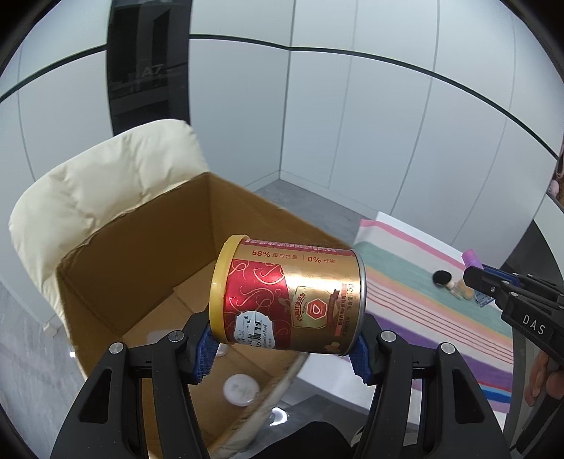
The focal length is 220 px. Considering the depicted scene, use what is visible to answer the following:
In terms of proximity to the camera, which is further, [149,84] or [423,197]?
[423,197]

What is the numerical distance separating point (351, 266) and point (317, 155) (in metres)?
1.433

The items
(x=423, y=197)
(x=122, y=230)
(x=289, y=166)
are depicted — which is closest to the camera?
(x=122, y=230)

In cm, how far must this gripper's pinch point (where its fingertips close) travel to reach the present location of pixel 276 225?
18.8

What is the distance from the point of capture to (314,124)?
49.89 inches

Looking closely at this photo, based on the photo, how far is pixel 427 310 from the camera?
36.9 cm

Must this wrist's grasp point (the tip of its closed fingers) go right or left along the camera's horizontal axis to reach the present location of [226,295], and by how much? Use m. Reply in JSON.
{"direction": "left", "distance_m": 0.021}

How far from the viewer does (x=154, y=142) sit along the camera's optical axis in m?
0.400

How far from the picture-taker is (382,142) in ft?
3.483

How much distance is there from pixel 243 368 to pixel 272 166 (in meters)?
1.450

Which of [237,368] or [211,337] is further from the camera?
[237,368]

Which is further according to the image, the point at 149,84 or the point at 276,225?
the point at 149,84

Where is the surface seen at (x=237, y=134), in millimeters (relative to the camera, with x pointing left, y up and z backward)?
(244, 595, -1127)

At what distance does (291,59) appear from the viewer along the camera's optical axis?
106.3 centimetres

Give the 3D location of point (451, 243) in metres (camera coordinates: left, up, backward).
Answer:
(-1.086, -0.036, -1.058)

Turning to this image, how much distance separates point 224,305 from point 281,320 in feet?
0.075

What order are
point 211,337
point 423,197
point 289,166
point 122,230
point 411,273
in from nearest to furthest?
1. point 211,337
2. point 122,230
3. point 411,273
4. point 423,197
5. point 289,166

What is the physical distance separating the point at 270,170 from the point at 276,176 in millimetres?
96

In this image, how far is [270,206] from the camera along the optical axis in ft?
0.975

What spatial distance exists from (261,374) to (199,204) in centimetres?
31.1

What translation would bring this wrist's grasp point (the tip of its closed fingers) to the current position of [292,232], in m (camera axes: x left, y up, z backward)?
(-0.016, 0.042, -0.167)

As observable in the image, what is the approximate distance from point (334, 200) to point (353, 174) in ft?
0.824

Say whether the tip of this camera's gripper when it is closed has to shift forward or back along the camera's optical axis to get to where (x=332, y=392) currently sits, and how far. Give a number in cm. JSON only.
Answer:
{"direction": "forward", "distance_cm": 12.9}

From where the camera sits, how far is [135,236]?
0.884 feet

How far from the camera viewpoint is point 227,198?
0.344 m

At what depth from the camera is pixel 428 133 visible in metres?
0.856

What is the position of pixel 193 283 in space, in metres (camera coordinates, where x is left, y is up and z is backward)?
(0.179, -0.094, -0.415)
